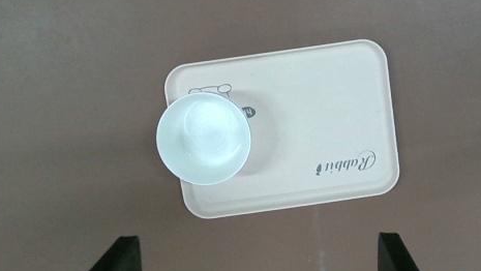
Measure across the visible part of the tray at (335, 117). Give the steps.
Actual span ≈ 22.2 cm
Edges: (272, 51), (294, 207)
Apparent span = √((294 - 272)² + (207 - 51)²) = 158 px
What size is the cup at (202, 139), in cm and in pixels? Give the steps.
Actual span ≈ 11.9 cm
Edges: (156, 139), (250, 139)
Apparent span = 250 - 156 = 94 px
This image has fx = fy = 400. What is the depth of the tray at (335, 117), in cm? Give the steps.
Depth = focal length · actual span / apparent span = 400 · 22.2 / 158 = 56.2 cm
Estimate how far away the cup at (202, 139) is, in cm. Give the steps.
Depth = focal length · actual span / apparent span = 400 · 11.9 / 94 = 50.6 cm
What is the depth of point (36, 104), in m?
0.55
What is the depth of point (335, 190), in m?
0.57
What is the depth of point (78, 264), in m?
0.57
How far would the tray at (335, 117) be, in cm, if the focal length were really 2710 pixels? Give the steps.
Depth = focal length · actual span / apparent span = 2710 · 22.2 / 158 = 380.8 cm
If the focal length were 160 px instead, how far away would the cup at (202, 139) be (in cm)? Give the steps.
Depth = focal length · actual span / apparent span = 160 · 11.9 / 94 = 20.3 cm
